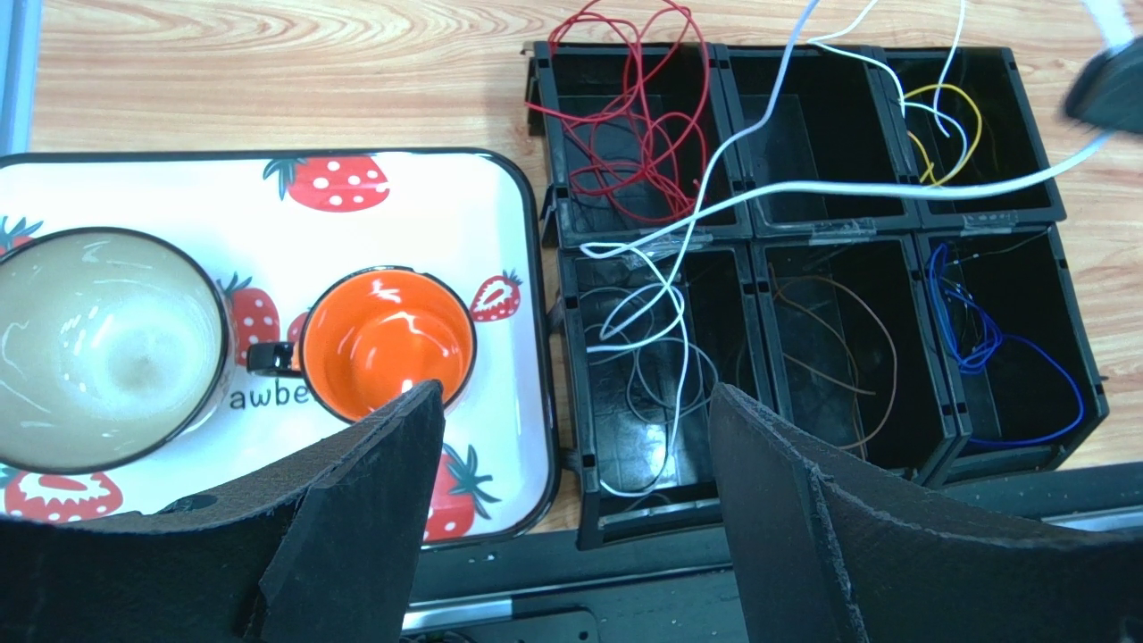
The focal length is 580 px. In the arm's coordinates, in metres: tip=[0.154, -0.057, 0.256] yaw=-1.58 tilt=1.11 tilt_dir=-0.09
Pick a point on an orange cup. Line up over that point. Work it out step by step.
Orange cup: at (387, 338)
Where the gripper would land: (516, 436)
Offset right in the picture ≈ -0.087 m
Offset up in the picture ≈ 0.060 m
Picture right, in the arm's axes = (cos(yaw), sin(yaw)) = (cos(-1.58), sin(-1.58)) = (-0.009, -1.000)
Picture up, in the arm's axes = (-sin(yaw), cos(yaw)) = (1.000, -0.009)
Move = offset right × picture right + offset up × picture up = -0.087 × (-0.009, -1.000) + 0.060 × (1.000, -0.009) = (0.061, 0.086) m
Target = tip + move = (0.154, -0.057) + (0.061, 0.086) = (0.215, 0.029) m
Length of the move = √(0.061² + 0.086²) = 0.105 m
Lined up before the move (within 0.02 m)? 0.105 ≥ 0.02, so no
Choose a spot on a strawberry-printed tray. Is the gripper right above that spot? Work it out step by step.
Strawberry-printed tray: at (287, 220)
Where the gripper would land: (516, 436)
Offset right in the picture ≈ -0.160 m
Offset up in the picture ≈ 0.141 m
Picture right, in the arm's axes = (cos(yaw), sin(yaw)) = (cos(-1.58), sin(-1.58)) = (-0.009, -1.000)
Picture up, in the arm's axes = (-sin(yaw), cos(yaw)) = (1.000, -0.009)
Move = offset right × picture right + offset up × picture up = -0.160 × (-0.009, -1.000) + 0.141 × (1.000, -0.009) = (0.142, 0.159) m
Target = tip + move = (0.154, -0.057) + (0.142, 0.159) = (0.296, 0.102) m
Length of the move = √(0.142² + 0.159²) = 0.213 m
Lined up (within 0.02 m)? 0.213 ≥ 0.02, so no
